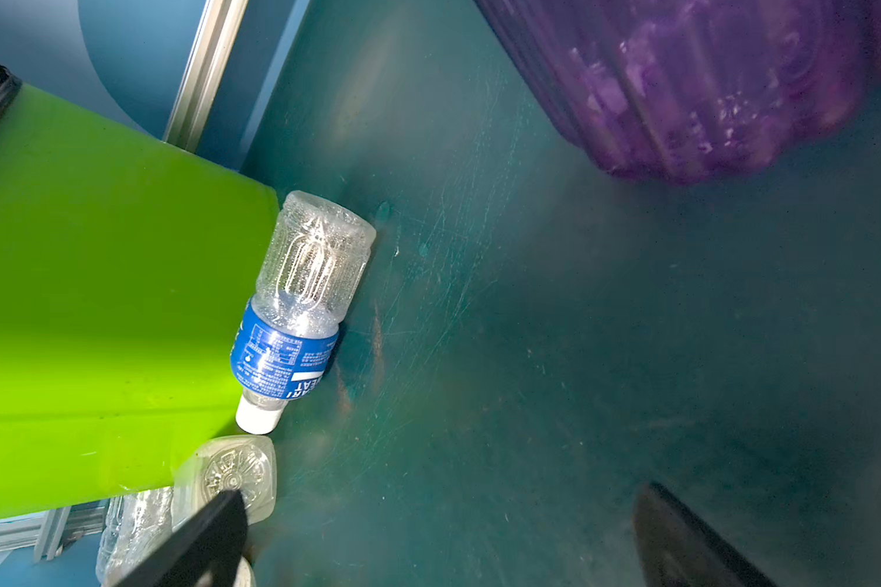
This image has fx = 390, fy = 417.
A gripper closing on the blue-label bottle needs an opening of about 61 millimeters.
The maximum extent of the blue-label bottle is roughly 165 millimeters.
